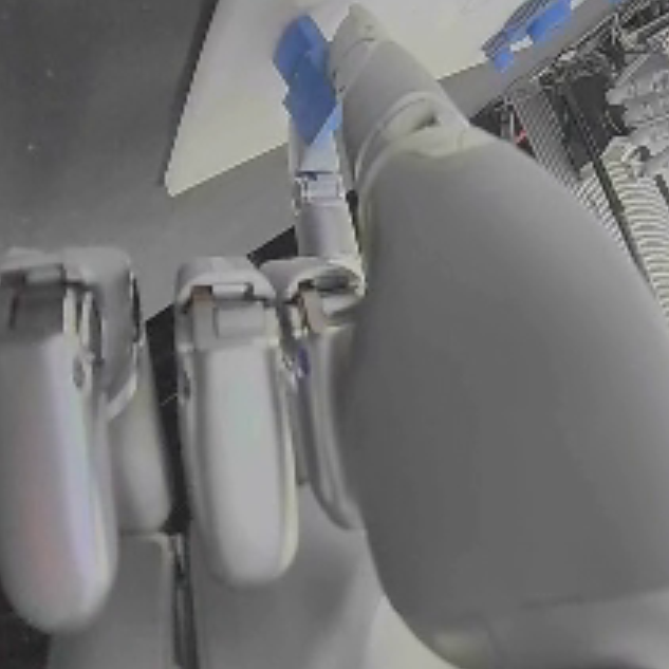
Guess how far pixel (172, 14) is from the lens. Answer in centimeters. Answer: Maybe 8.9 centimeters.
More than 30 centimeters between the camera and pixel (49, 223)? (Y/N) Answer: N
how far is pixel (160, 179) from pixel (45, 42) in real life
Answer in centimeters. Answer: Approximately 10.0 centimeters.
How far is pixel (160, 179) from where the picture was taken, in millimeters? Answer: Around 171 millimeters.
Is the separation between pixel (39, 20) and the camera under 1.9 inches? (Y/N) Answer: N
